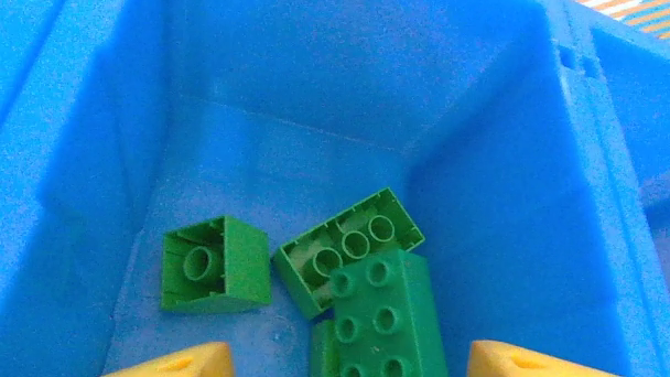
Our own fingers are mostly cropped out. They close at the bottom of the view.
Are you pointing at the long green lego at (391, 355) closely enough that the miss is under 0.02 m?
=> no
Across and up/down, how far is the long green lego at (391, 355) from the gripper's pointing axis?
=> right 0.014 m / down 0.036 m
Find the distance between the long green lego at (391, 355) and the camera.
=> 0.143 m
